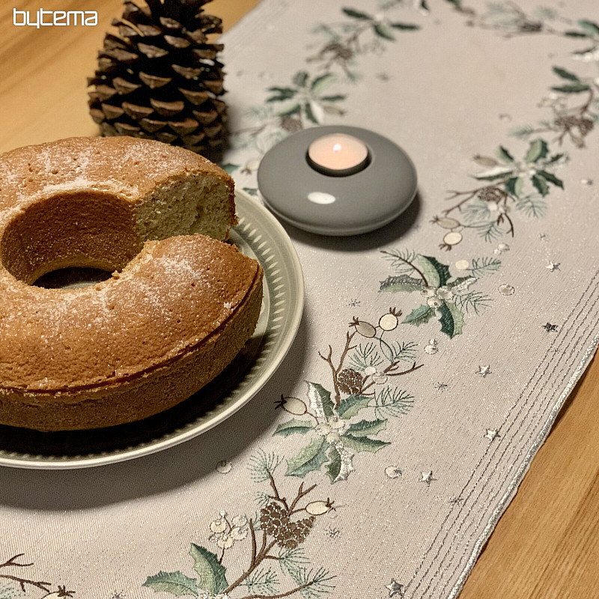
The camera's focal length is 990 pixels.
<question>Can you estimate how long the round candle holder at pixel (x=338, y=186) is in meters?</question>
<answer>0.104</answer>
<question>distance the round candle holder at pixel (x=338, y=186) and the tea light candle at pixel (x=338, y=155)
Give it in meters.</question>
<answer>0.025</answer>
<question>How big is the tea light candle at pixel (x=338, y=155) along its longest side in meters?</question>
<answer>0.040</answer>
